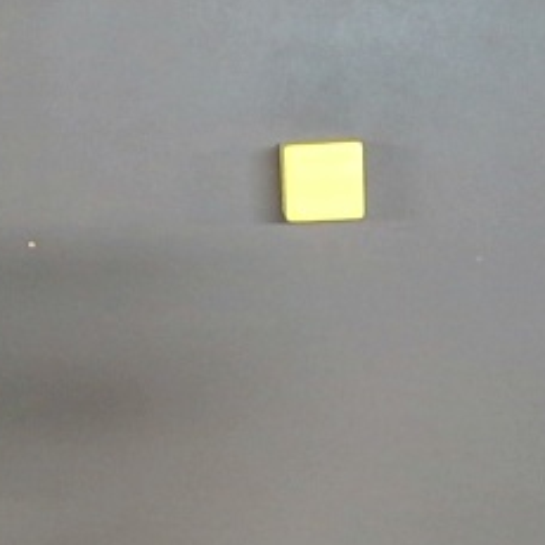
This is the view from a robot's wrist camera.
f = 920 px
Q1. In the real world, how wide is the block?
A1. About 5.7 centimeters.

